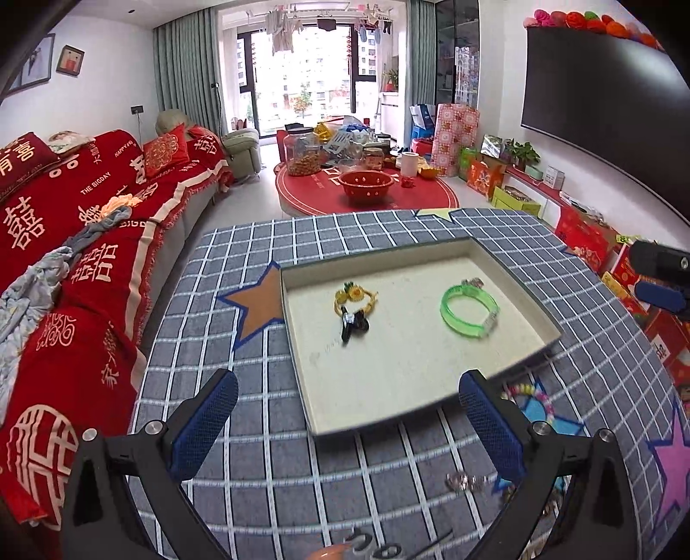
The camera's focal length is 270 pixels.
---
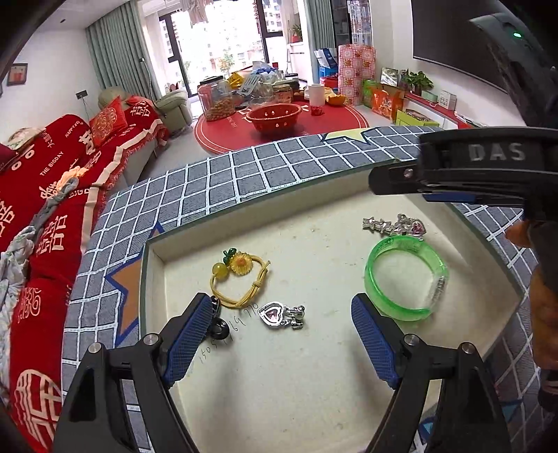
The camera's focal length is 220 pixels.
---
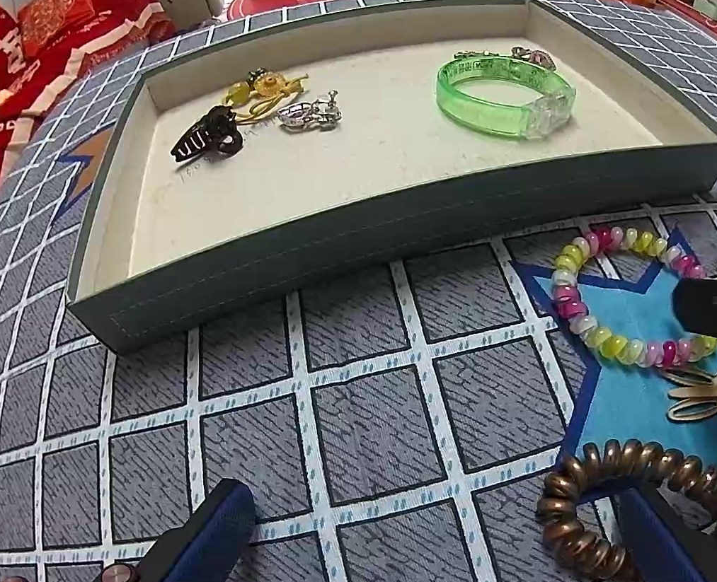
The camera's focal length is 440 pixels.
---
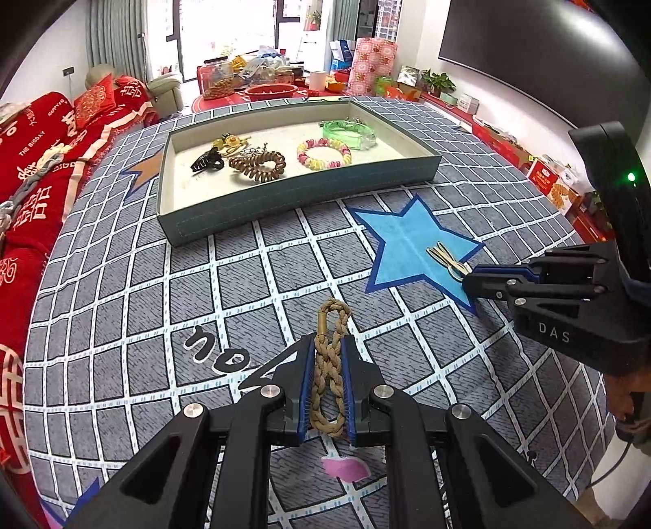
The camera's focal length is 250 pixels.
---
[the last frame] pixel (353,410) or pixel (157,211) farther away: pixel (157,211)
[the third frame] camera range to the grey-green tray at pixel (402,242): 151 millimeters
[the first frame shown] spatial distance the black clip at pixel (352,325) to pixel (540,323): 233 millimeters
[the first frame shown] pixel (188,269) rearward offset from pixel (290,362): 118 millimeters
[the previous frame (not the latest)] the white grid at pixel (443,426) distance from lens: 120 millimeters
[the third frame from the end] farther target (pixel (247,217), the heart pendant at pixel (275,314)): pixel (247,217)
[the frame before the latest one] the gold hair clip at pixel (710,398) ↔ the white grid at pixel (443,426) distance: 94 millimeters
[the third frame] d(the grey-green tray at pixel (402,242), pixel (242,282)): 56 millimeters
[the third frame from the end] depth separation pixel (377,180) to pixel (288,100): 744 millimeters
